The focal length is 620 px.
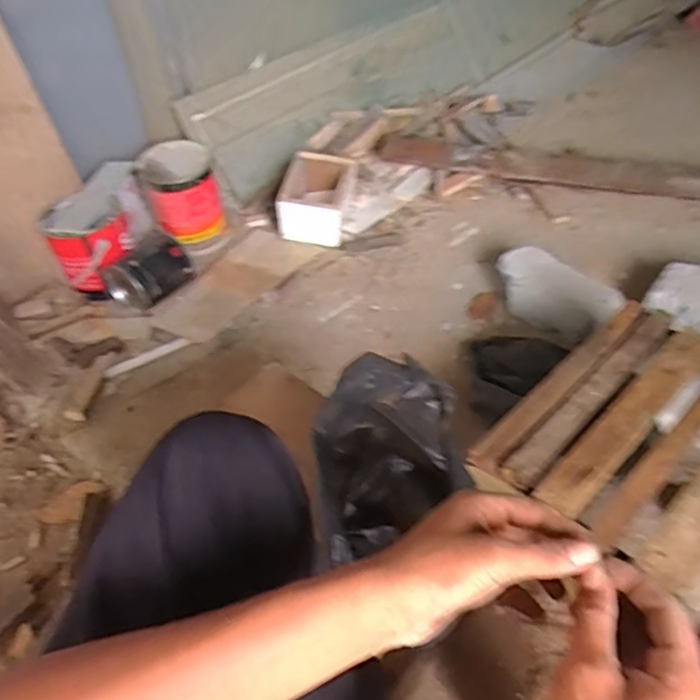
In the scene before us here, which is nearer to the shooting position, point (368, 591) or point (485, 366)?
point (368, 591)

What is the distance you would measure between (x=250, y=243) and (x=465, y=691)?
3.027ft

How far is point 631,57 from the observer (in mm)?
1823

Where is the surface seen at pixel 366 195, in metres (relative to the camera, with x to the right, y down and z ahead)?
(0.038, -0.351, 1.402)

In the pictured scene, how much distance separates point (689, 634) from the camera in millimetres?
323

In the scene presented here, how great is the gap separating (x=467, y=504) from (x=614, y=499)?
1.260 feet

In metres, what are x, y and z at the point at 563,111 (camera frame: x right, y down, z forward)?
(0.569, -0.636, 1.642)

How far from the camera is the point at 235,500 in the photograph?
0.43 meters

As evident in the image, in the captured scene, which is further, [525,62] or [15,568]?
[525,62]

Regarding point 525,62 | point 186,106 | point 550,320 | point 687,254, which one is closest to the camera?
point 550,320

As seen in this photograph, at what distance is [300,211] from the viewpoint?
4.089 feet

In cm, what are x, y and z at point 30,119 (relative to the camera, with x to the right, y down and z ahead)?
(-55.3, -39.9, 106.7)

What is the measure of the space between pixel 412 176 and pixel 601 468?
2.982 ft

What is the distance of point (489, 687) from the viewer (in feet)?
2.57

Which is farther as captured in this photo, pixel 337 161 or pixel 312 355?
pixel 337 161

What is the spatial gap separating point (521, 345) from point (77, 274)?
0.82 meters

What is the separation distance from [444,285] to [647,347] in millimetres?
433

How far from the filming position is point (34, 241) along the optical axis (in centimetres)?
118.9

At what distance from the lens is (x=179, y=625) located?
13.42 inches

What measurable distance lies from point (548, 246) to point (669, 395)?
0.55 meters

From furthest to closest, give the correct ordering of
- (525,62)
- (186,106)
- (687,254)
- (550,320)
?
(525,62), (186,106), (687,254), (550,320)

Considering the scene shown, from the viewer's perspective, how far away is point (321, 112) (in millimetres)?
1501

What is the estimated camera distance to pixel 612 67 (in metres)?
1.79
